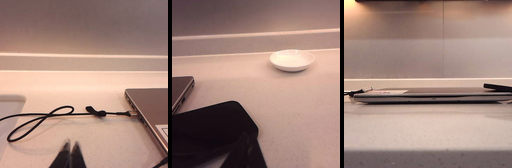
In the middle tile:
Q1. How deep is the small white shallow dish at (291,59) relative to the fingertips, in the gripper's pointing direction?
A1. 33.3 cm

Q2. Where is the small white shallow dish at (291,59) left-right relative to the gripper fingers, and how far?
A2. Right: 6.1 cm

